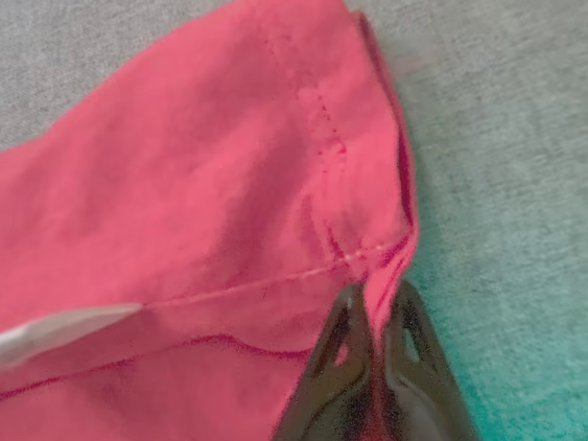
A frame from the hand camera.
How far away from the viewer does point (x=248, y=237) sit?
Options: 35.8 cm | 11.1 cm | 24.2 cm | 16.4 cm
11.1 cm
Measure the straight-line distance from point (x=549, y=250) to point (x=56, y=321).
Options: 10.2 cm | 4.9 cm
10.2 cm
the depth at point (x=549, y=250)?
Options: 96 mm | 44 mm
96 mm
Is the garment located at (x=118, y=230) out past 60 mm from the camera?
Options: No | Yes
Yes
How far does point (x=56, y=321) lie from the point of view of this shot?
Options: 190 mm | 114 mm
114 mm
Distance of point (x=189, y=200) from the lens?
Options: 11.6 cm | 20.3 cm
11.6 cm
